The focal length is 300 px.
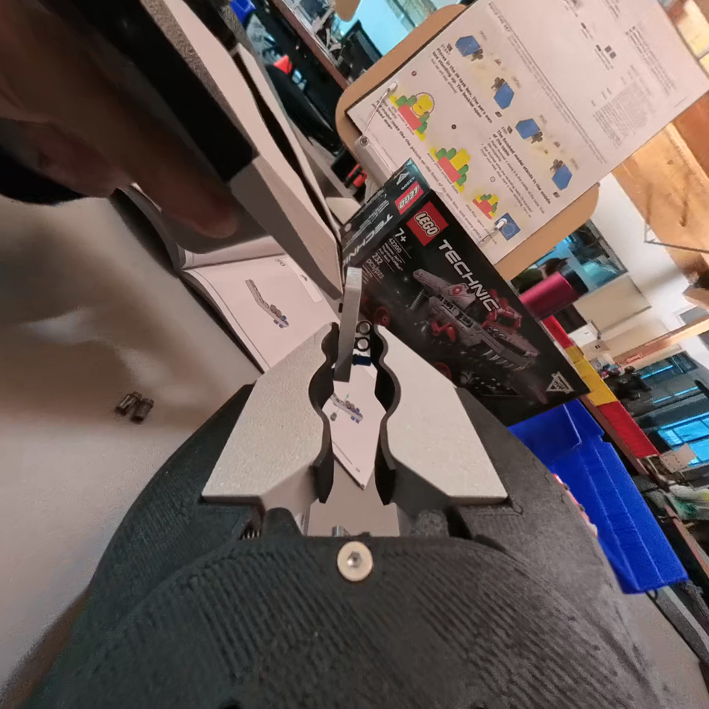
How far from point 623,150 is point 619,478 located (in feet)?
1.603

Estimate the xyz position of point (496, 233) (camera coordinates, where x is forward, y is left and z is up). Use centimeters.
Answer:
(41.1, -19.7, 16.7)

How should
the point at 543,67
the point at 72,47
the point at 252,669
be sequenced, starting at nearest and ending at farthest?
1. the point at 252,669
2. the point at 72,47
3. the point at 543,67

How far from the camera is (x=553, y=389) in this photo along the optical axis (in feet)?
1.044

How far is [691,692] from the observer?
448mm

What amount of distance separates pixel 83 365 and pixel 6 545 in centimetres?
6.9

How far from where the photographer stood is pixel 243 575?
48 millimetres

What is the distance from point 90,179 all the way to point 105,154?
3.2cm

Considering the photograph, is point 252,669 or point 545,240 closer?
point 252,669

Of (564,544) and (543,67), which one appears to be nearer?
(564,544)

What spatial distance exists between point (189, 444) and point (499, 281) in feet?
0.993

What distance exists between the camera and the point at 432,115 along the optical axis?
1.307 feet

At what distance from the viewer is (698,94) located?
41.5 centimetres

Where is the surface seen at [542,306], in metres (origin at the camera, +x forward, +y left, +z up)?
(0.511, -0.323, 0.082)

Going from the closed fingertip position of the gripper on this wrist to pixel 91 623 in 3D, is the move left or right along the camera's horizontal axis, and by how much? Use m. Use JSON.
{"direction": "left", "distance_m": 0.040}

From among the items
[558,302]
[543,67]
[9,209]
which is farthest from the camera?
[558,302]

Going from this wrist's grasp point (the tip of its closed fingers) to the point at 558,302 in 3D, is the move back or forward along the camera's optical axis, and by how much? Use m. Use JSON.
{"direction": "forward", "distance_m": 0.346}

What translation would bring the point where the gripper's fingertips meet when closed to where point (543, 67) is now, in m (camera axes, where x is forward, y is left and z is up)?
(0.241, -0.250, 0.366)

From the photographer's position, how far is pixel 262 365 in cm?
20.4

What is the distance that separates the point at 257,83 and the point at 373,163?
31.7 cm

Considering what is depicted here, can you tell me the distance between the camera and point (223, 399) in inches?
6.80

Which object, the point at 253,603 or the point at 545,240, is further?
the point at 545,240

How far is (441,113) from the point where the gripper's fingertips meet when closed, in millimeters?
411

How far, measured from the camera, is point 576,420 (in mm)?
584

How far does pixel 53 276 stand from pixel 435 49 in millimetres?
507

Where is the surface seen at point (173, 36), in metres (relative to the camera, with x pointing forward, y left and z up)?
(0.073, 0.044, 0.078)

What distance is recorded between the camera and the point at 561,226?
0.410m
